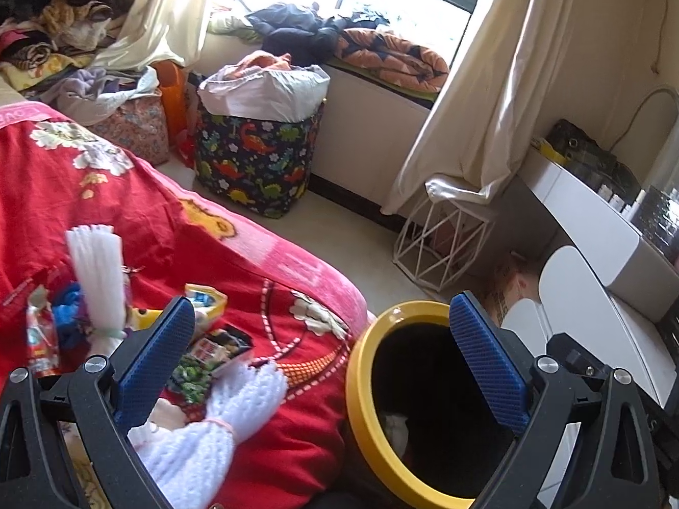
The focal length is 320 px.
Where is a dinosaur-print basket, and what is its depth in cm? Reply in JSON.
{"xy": [251, 161], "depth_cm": 118.0}
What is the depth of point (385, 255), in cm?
141.2
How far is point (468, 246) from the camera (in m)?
1.235
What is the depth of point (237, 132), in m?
1.124
